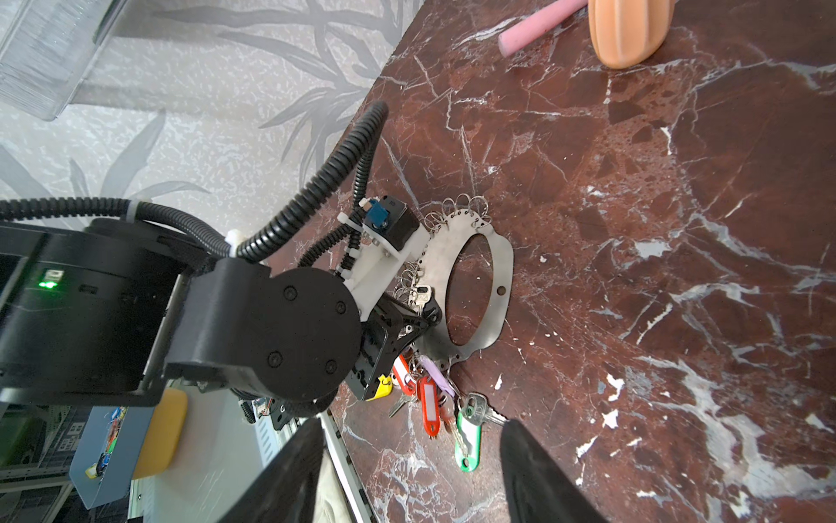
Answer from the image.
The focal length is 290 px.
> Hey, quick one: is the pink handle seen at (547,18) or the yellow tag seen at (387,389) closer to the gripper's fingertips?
the yellow tag
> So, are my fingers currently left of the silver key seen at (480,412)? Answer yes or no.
yes
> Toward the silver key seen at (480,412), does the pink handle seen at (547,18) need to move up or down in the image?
down
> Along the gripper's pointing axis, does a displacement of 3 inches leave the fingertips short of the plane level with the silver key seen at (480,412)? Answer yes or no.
yes
